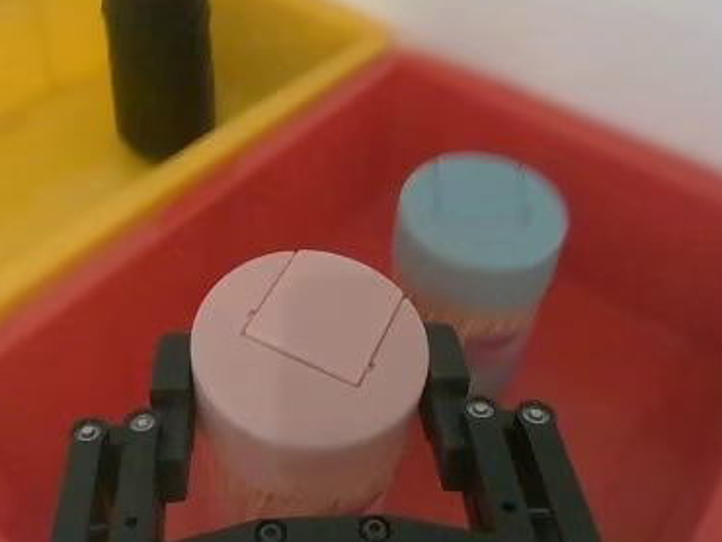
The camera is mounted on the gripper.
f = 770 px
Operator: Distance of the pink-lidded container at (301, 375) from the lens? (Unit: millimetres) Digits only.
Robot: 150
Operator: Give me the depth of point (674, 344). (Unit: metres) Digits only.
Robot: 0.299
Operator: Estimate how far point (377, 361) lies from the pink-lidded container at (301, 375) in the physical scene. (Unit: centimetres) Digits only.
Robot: 1.5
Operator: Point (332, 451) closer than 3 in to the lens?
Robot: No.
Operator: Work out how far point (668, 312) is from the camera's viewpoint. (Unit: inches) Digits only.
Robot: 11.7
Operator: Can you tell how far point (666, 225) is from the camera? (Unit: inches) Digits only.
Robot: 11.0
